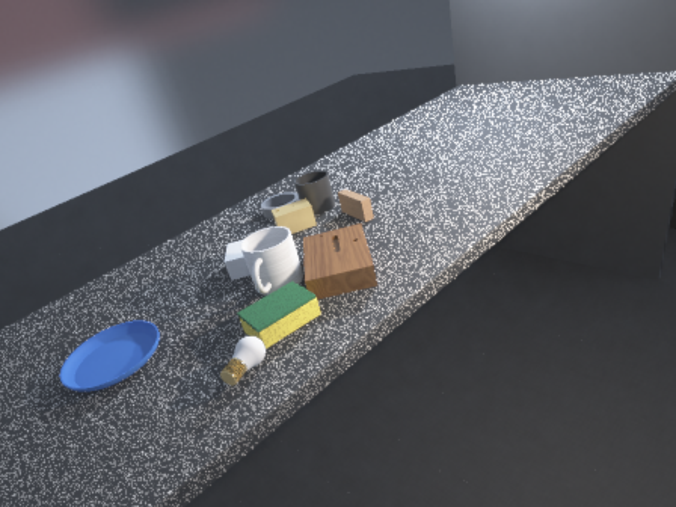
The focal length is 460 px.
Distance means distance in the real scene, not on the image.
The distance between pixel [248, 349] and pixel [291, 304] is 102 mm.
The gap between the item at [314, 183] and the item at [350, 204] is 36 mm.
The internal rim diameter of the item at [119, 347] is 154 mm.
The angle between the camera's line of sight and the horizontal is 28 deg.
